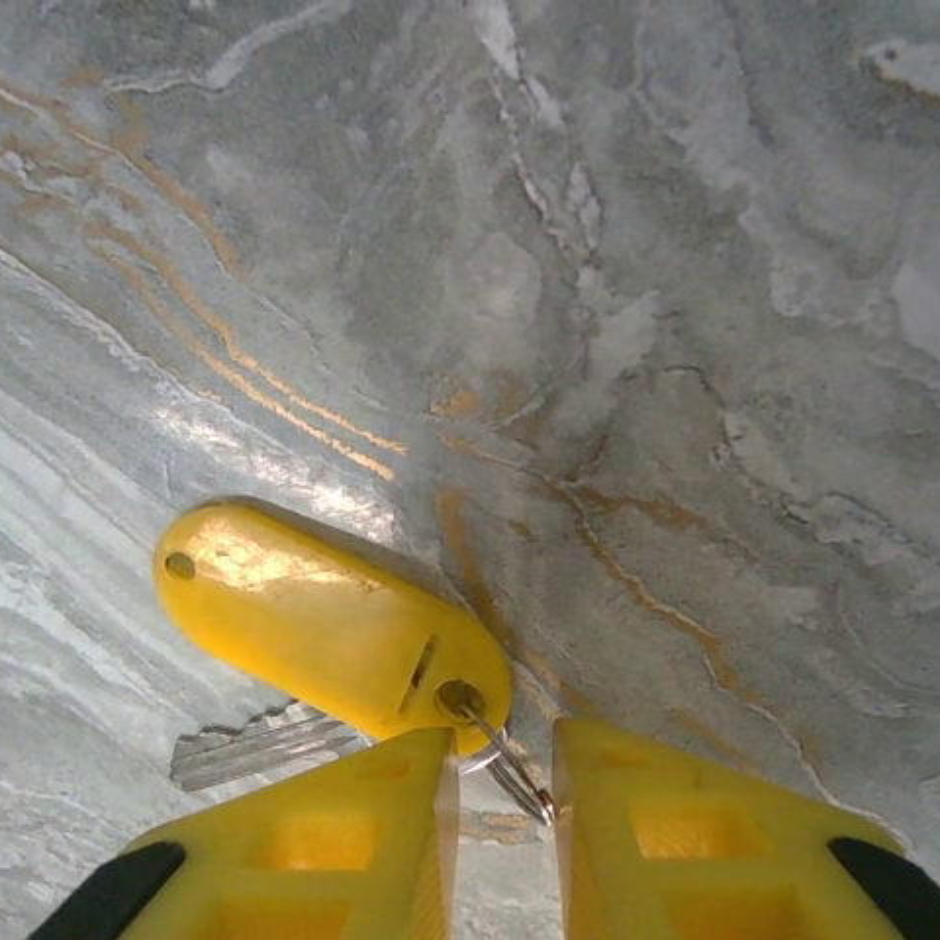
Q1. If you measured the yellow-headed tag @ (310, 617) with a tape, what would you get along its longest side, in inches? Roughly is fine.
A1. approx. 2 in

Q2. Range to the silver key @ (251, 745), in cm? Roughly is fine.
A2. approx. 11 cm

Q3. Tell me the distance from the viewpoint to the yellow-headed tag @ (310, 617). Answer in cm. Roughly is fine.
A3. approx. 10 cm

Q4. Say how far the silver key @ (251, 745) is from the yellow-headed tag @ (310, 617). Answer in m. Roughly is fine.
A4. approx. 0.03 m

